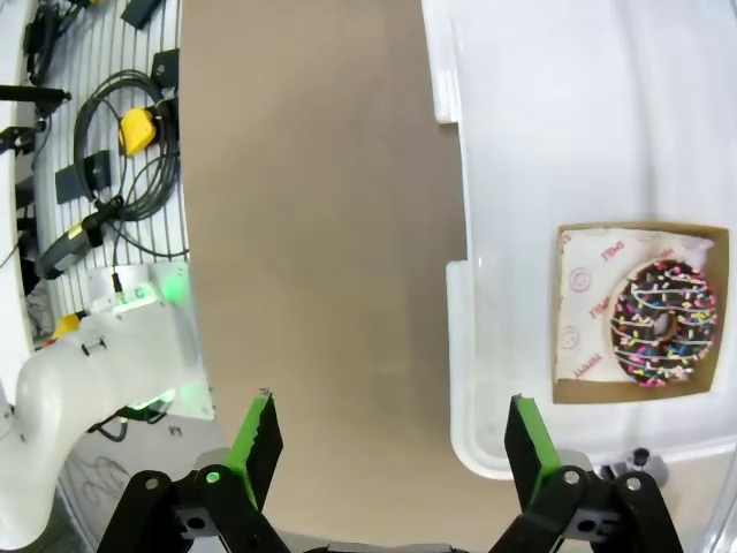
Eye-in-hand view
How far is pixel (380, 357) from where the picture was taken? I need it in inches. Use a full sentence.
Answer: The distance from the camera to pixel (380, 357) is 13.6 in.
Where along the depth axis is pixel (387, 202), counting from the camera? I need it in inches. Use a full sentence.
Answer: Pixel (387, 202) sits 12.5 in from the camera.
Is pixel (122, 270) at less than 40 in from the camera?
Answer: yes
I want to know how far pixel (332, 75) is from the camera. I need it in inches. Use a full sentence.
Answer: The camera is separated from pixel (332, 75) by 12.2 in.
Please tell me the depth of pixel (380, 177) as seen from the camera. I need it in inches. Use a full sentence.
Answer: The camera is separated from pixel (380, 177) by 12.5 in.
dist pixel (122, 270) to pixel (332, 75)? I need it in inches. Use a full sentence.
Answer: Pixel (122, 270) and pixel (332, 75) are 17.9 in apart.
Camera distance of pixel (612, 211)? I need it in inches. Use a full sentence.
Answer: The camera is separated from pixel (612, 211) by 10.7 in.
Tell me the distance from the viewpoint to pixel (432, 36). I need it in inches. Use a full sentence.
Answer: Pixel (432, 36) lies at roughly 10.2 in from the camera.
